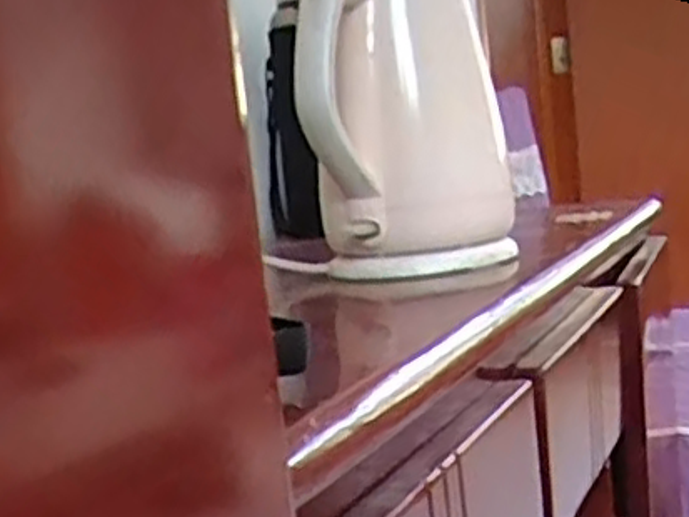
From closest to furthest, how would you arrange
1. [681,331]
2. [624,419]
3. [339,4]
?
1. [339,4]
2. [624,419]
3. [681,331]

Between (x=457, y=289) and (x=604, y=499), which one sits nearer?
(x=457, y=289)

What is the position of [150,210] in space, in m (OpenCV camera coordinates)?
(-0.417, -0.102, 2.165)

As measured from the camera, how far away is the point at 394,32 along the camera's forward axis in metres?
0.76

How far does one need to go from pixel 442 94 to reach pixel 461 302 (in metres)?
0.18

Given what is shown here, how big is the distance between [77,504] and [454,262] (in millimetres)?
766

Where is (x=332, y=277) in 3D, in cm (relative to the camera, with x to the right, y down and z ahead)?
(-0.9, 1.4, 75.6)

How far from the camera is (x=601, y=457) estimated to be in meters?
0.87

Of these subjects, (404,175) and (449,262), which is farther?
(404,175)

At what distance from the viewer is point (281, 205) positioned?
125.9cm

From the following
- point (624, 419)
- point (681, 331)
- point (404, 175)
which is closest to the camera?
point (404, 175)

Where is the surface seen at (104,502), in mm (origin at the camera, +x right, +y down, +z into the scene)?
(-301, 307, 1249)

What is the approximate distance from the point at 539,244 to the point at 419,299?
1.193ft

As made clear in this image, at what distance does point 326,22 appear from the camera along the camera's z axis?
0.69 meters

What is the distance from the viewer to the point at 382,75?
0.74 m

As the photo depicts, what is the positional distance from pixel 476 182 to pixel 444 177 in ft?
0.09

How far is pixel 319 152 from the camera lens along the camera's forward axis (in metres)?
0.70

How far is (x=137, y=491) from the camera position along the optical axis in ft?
3.98

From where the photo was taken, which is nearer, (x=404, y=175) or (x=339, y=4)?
(x=339, y=4)

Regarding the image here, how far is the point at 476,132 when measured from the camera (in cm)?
79.9

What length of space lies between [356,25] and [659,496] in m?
0.78

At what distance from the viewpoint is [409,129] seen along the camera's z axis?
2.480 ft

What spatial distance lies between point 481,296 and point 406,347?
0.281 ft
